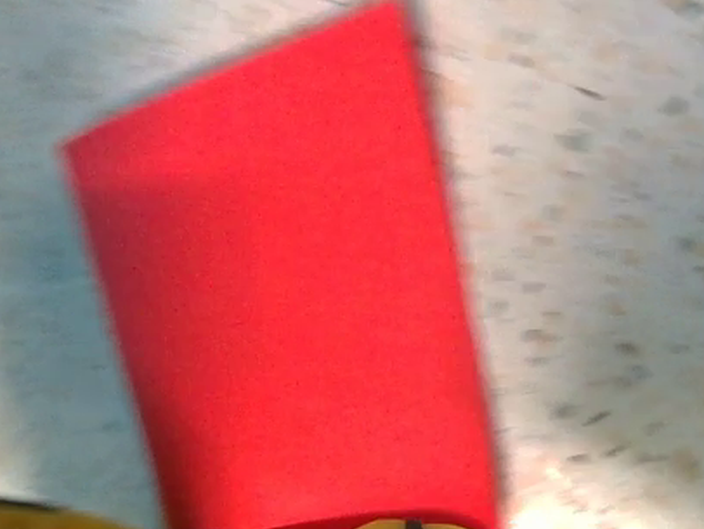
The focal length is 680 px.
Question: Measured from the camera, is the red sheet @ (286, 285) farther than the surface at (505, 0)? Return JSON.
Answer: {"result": true}

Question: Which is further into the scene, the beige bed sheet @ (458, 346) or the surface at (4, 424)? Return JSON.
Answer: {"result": null}

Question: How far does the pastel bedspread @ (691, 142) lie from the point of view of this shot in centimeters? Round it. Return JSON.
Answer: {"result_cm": null}

